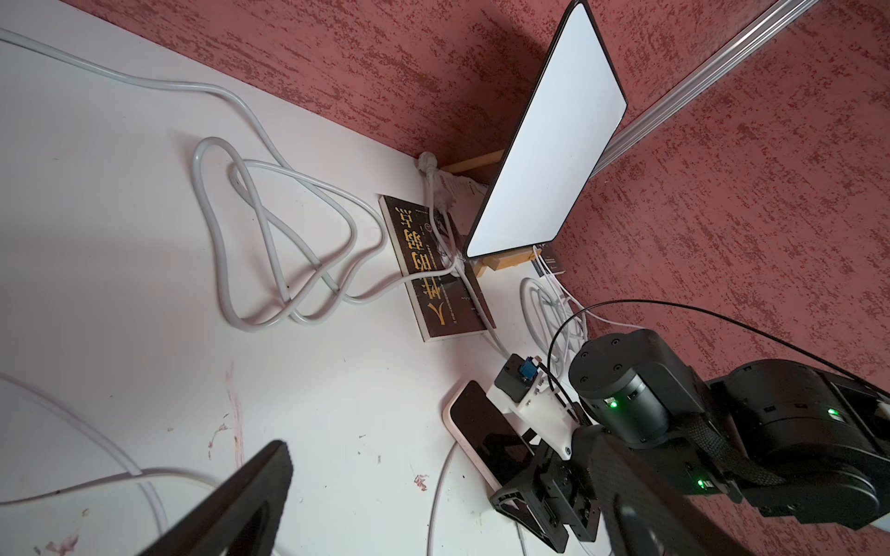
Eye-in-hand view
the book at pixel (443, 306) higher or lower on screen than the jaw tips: higher
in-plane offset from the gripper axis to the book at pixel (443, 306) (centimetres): 0.2 to the right / 13.4 down
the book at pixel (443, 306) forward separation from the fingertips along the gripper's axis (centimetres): 29.3
